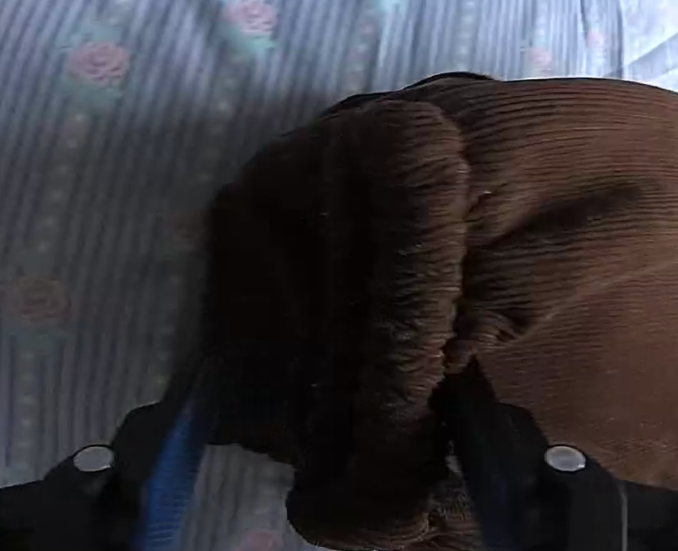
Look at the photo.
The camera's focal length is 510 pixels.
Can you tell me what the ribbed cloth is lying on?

The ribbed cloth is lying on a striped sheet with a rose pattern.

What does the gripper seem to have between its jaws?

It has a bunched-up fold of brown ribbed fabric between its jaws.

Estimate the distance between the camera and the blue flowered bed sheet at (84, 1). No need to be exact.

16cm

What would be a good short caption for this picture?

Robot gripper handling fabric on a bed

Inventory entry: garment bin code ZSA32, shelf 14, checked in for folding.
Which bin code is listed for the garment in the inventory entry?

ZSA32

